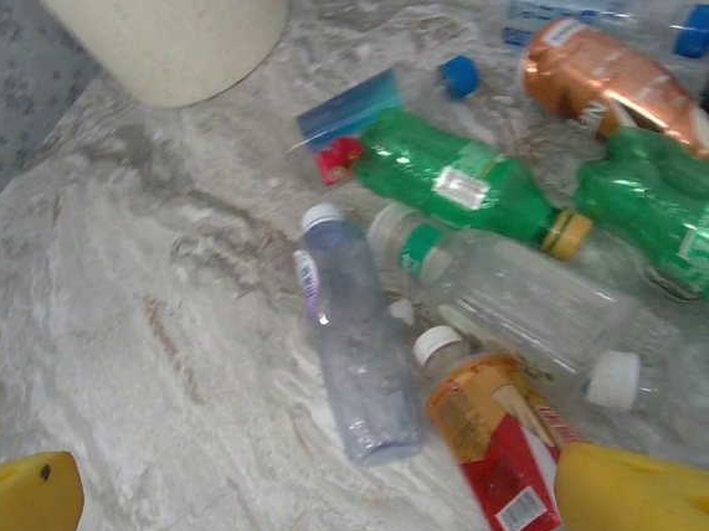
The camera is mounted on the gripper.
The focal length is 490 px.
Prompt: From the camera's view, if the gripper moved a little rightward, would the space between it and the blue cap @ (458, 76) get smaller or larger?
Response: Smaller

Prompt: In the camera image, is it false that the orange-brown bottle @ (580, 71) isn't on the blue cap @ (458, 76)'s left?
Response: No

Prompt: Would nudging the orange-brown bottle @ (580, 71) leftward in the camera's view give it more room from the green bottle @ (448, 175)?
Response: No

